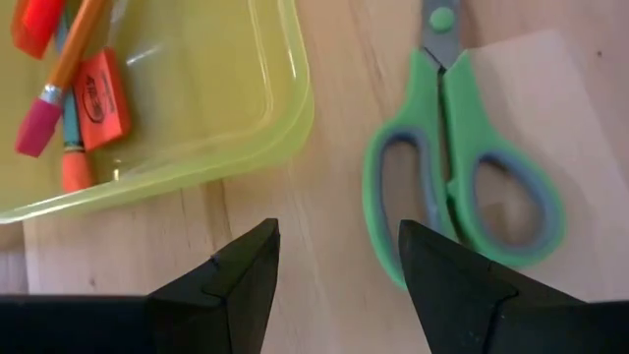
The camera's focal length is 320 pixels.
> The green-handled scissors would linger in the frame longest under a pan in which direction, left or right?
right
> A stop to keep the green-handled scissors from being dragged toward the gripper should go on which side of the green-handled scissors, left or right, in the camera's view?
left
